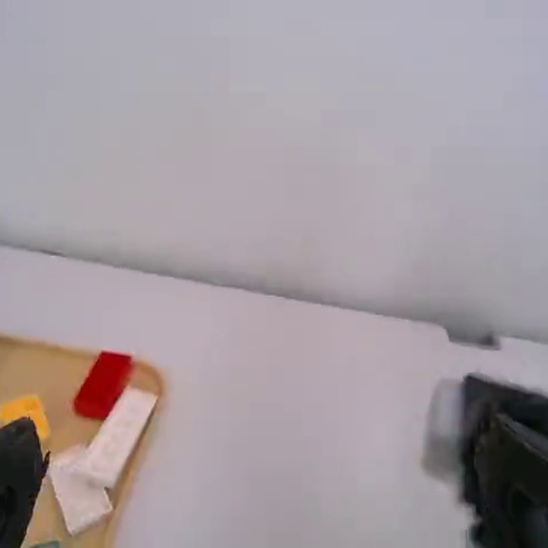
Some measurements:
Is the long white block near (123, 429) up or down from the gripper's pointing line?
To aim directly at the long white block near (123, 429), the end effector must shift, in its own frame, down.
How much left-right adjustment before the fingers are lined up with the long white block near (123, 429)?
Looks like 11.6 centimetres left.
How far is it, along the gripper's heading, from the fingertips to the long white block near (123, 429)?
The long white block near (123, 429) is 21.6 centimetres ahead.
